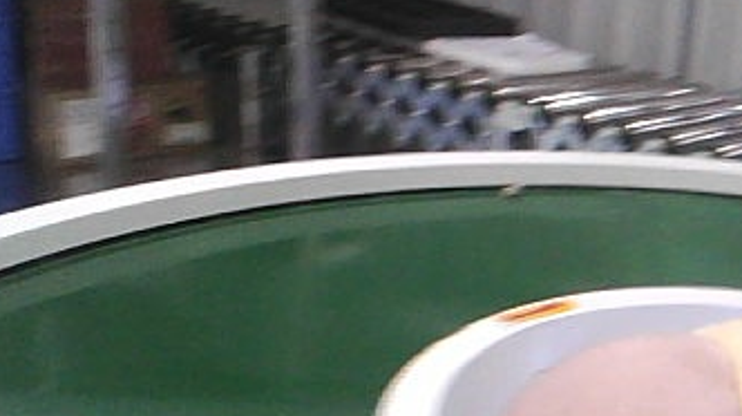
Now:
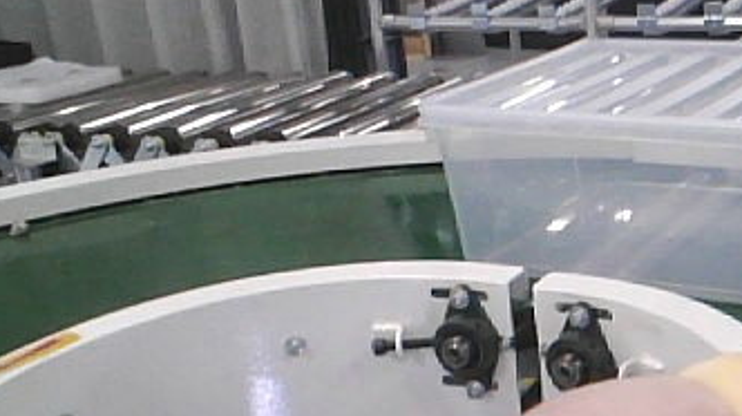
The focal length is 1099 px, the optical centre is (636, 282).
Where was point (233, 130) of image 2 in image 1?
[677, 136]
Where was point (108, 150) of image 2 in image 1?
[571, 131]
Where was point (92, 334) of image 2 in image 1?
[584, 306]
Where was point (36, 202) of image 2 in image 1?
[525, 170]
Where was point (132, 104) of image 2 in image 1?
[593, 92]
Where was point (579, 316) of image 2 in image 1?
out of view
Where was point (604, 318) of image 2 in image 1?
out of view
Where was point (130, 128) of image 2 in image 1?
[589, 114]
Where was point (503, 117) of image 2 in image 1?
out of view
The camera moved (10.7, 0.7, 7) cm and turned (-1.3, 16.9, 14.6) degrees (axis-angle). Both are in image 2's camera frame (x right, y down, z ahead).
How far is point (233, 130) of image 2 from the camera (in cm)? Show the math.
In image 1: (677, 136)
Lens distortion: small
With the camera's turn undone = (677, 136) rotated by (1.3, -16.9, -14.6) degrees = (306, 141)
Shift in x = 306 − 233 = 73 px
Pixels from centre = 306 − 636 = -330 px
Depth = (focal length × move right − pixels from centre × move ahead) ÷ shift = (1099 × 10.7 − (-330) × 7) ÷ 73 = (11759.3 − (-2310)) ÷ 73 = 14069.3 ÷ 73 = 192.7 cm
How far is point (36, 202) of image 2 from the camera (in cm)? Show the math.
In image 1: (525, 170)
Lens distortion: too large to triangulate
Depth ≈ 137.5 cm
